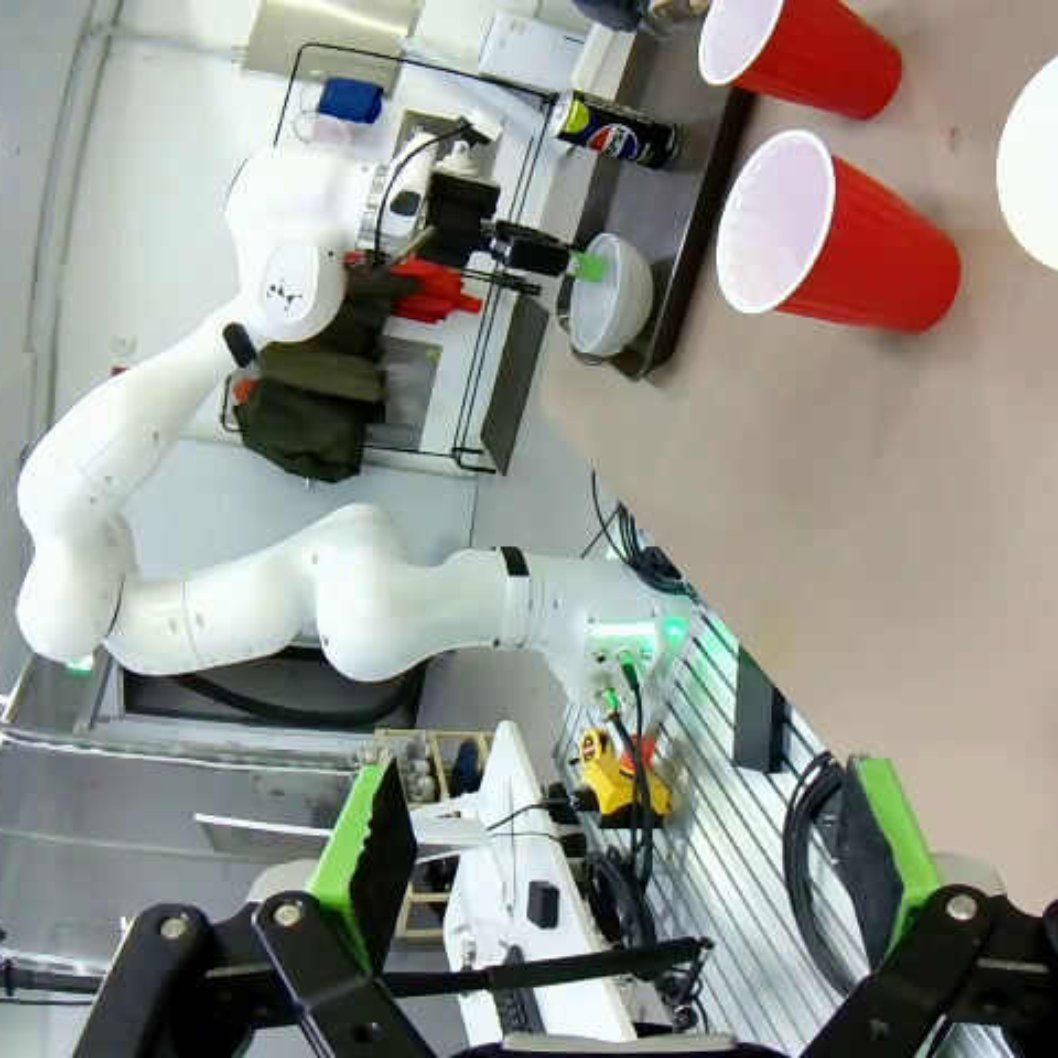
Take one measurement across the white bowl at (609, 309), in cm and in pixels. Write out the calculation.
Physical size ≈ 10.4 cm
Edges: (593, 354), (630, 245)
Apparent size = √((630 − 593)² + (354 − 245)²) = 115 px
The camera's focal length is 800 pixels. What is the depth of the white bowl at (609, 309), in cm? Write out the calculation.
Depth = focal length × physical size / apparent size = 800 × 10.4 / 115 = 72.3 cm
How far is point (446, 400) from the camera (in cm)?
384.6
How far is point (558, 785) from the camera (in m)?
1.11
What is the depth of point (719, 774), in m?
0.80
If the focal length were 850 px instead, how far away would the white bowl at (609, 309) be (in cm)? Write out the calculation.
Depth = focal length × physical size / apparent size = 850 × 10.4 / 115 = 76.9 cm
